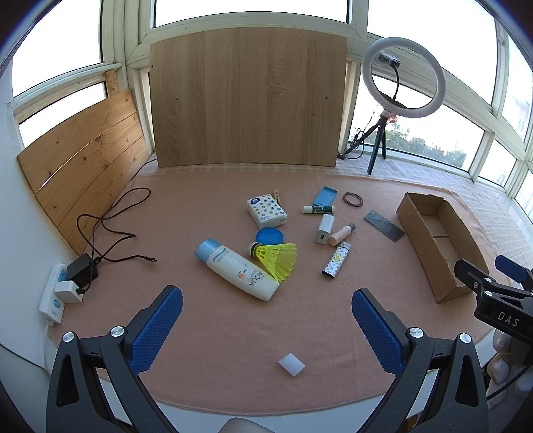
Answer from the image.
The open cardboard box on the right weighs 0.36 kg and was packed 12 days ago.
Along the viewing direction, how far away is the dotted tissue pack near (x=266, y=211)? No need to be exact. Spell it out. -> Thirty-nine centimetres.
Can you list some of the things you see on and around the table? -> Shuttlecock, cardboard box, ring light, black cable, dotted pack, white bottle
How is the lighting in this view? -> Bright daylight from the windows
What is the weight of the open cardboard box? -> 0.36 kg
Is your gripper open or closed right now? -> The blue-padded fingers are spread apart, so it is open.
